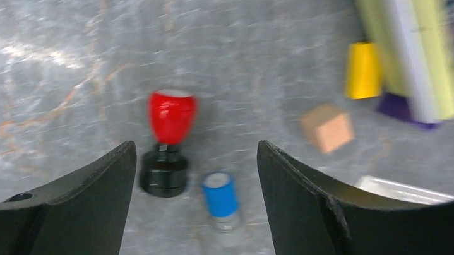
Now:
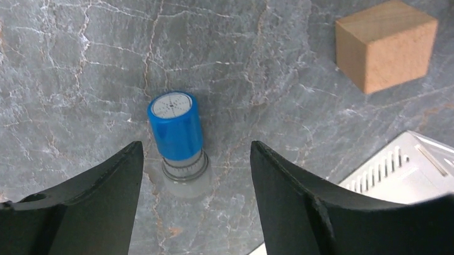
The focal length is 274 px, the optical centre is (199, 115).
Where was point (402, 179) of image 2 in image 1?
hidden
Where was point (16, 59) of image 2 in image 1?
hidden
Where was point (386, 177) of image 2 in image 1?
hidden
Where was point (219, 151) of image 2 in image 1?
[246, 212]
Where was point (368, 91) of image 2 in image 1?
[328, 152]
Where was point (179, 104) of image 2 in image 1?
[222, 178]
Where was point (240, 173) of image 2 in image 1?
[263, 228]
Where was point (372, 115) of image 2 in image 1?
[337, 168]
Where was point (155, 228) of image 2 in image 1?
out of view
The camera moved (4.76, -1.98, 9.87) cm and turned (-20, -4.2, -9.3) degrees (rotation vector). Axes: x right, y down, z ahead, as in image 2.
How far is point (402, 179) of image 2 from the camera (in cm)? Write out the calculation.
Match in image 1: hidden, so can't triangulate
Estimated depth: about 19.7 cm
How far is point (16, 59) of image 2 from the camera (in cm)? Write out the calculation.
Match in image 1: hidden, so can't triangulate
Estimated depth: about 13.6 cm
